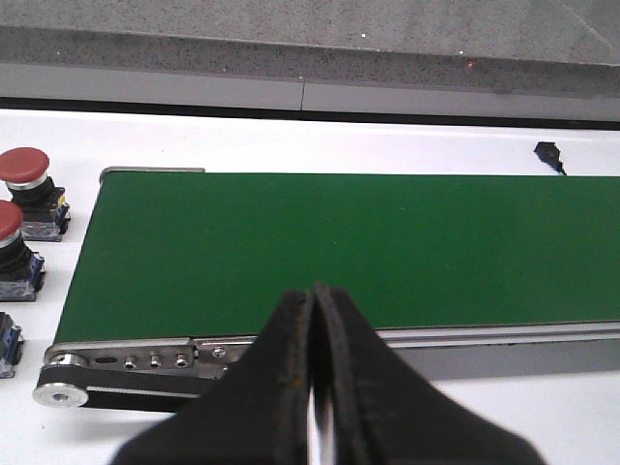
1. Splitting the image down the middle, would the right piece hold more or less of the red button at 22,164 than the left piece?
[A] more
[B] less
[B]
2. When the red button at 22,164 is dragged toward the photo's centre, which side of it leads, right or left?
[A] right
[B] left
[A]
